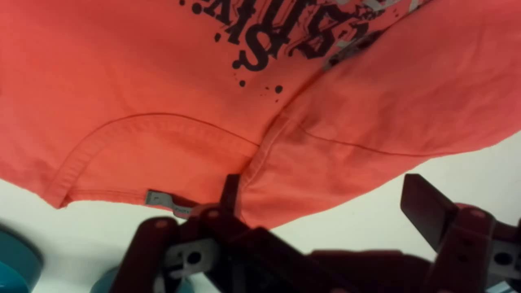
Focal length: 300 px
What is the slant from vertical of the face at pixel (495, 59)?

~78°

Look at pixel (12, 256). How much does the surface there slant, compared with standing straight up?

~6°

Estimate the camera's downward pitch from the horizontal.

~53°

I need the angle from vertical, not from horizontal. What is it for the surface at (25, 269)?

~6°

